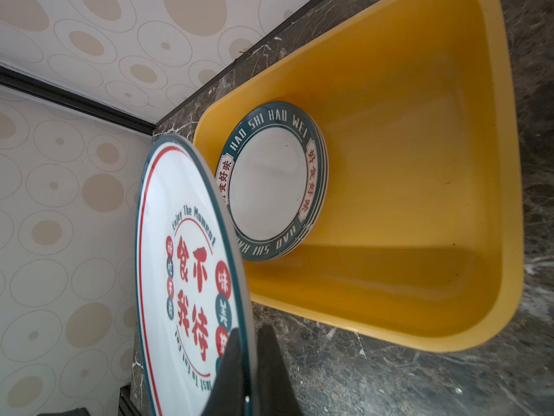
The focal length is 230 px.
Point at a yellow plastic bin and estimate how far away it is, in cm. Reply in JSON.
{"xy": [513, 179], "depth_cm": 12.7}
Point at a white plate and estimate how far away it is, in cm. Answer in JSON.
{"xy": [186, 270], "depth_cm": 15.4}
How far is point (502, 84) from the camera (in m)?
0.134
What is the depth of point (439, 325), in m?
0.156
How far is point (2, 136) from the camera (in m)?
0.535
